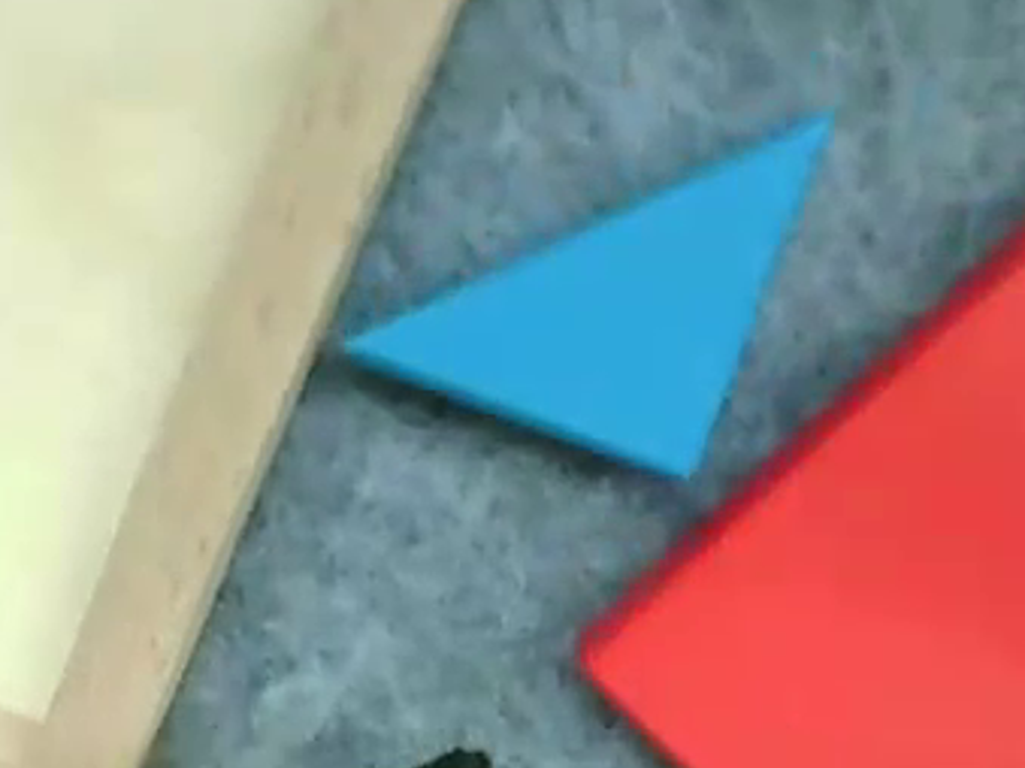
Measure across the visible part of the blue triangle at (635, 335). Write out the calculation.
True size ≈ 2.3 cm
Edge pixels: (587, 232), (697, 464)
Size in the image = √((697 − 587)² + (464 − 232)²) = 257 px
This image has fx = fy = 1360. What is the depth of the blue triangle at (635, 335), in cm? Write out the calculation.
Distance from the camera = focal length × true size / size in the image = 1360 × 2.3 / 257 = 12.2 cm
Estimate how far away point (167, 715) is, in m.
0.14
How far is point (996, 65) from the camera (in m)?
0.12
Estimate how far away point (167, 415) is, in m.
0.12
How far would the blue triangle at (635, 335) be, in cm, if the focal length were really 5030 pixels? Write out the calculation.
Distance from the camera = focal length × true size / size in the image = 5030 × 2.3 / 257 = 45.0 cm
